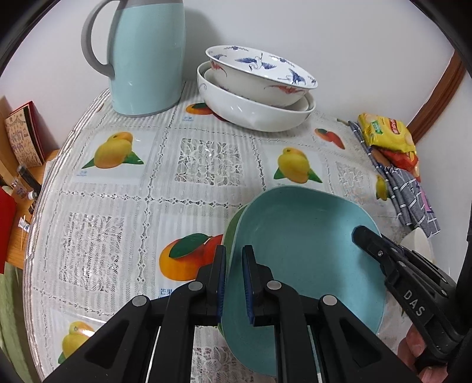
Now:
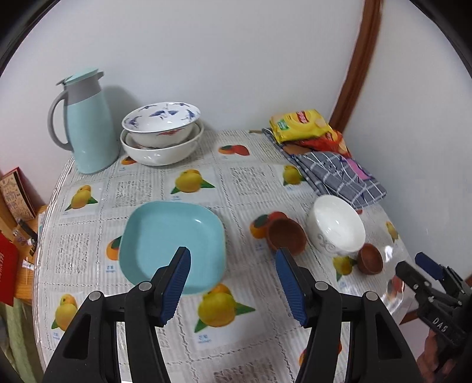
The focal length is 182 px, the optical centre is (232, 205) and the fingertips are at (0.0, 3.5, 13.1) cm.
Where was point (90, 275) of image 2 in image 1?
[124, 298]
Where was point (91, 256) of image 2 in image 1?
[126, 264]
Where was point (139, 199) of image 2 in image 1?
[222, 173]
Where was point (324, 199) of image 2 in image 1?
[419, 232]
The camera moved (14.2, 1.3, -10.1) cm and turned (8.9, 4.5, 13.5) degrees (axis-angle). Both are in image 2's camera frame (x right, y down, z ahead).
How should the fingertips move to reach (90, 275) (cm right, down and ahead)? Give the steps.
Match in image 1: (124, 298)
Lens distortion: large, but it has little effect on this depth
Corrected for the turn = (124, 298) rotated by (-8.9, -4.5, -13.5) degrees = (123, 373)
Shift in y = 373 - 275 = 98 px
Pixels from centre = 373 - 205 = 168 px
Depth = (focal length * move down - pixels from centre * move ahead) / shift = (182 * 1.3 - 168 * (-10.1)) / 98 = (236.6 - (-1696.8)) / 98 = 1933.4 / 98 = 19.7 cm
Right of the camera ≈ -21.8 cm
Down from the camera ≈ 10.6 cm
Offset = (right, down, depth) - fingertips = (-21.8, 10.6, 19.7) - (0.0, 3.5, 13.1) = (-21.8, 7.1, 6.6) cm
Between the fingers? no
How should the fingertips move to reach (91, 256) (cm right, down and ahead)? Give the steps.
Match in image 1: (126, 264)
Lens distortion: too large to triangulate
Depth by eye ≈ 22.1 cm
Right of the camera ≈ -23.2 cm
Down from the camera ≈ 8.4 cm
Offset = (right, down, depth) - fingertips = (-23.2, 8.4, 22.1) - (0.0, 3.5, 13.1) = (-23.2, 4.9, 9.0) cm
Between the fingers? no
